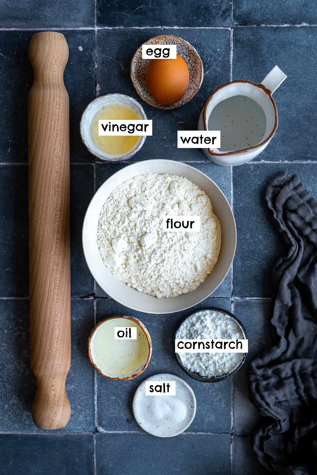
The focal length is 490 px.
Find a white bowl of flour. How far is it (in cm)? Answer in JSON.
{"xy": [150, 251], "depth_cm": 46.7}
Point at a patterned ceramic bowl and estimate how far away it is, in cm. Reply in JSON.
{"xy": [184, 54], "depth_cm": 52.0}
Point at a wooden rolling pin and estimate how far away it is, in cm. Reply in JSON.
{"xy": [48, 228], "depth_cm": 49.1}
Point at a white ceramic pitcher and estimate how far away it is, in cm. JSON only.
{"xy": [242, 118], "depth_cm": 50.9}
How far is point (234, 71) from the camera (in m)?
0.534
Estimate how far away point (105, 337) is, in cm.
52.2
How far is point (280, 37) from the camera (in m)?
0.535
